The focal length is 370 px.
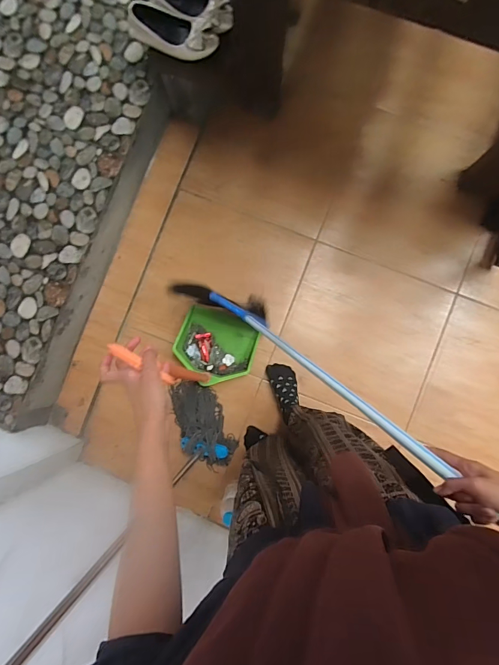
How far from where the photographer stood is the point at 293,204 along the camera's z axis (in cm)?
125.3

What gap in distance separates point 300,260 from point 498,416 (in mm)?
823

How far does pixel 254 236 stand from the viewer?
126.4cm

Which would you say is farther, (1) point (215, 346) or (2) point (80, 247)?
(1) point (215, 346)

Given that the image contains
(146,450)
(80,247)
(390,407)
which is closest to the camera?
(146,450)

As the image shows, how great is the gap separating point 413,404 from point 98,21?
149.3cm

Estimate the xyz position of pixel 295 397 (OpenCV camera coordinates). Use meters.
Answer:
(0.142, 0.201, 1.137)

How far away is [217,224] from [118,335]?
50.0cm

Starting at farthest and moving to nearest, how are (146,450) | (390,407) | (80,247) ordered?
(390,407), (80,247), (146,450)

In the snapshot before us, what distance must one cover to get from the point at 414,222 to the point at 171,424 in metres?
1.042

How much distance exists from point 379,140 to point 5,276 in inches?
49.01

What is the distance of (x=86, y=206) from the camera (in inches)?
41.72

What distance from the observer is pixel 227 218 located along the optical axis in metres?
1.261

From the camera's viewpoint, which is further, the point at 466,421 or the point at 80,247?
the point at 466,421

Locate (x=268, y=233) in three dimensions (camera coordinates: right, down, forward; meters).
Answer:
(0.063, -0.338, 1.257)

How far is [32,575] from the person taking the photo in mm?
676

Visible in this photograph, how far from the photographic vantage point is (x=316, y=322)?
1260 mm

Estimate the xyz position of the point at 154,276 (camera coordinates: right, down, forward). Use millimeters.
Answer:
(-314, -185, 1218)

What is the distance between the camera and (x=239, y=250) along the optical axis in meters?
1.260

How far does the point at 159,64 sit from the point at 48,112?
35.3cm

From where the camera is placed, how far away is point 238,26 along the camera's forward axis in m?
0.932

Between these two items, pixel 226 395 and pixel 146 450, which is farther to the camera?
pixel 226 395

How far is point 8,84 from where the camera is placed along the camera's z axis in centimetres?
109.1
